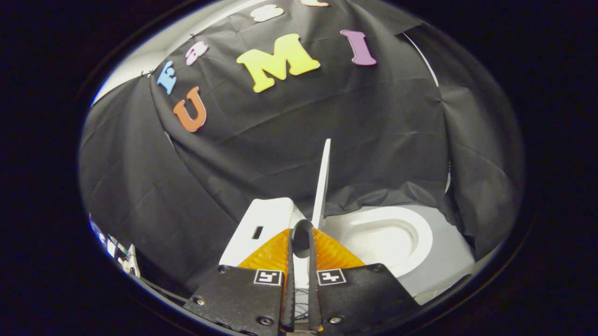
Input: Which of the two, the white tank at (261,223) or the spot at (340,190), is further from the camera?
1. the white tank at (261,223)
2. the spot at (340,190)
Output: 2
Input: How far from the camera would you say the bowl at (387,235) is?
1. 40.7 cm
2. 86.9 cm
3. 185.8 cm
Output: 1
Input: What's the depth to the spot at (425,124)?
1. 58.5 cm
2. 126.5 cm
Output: 1
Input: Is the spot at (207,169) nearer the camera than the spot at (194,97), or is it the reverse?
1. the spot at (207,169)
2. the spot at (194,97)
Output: 2
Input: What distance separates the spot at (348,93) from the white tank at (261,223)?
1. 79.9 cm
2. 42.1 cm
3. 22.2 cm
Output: 1
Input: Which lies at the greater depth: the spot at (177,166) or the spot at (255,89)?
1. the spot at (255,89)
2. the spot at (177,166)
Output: 2
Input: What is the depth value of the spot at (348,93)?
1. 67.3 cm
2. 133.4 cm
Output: 1
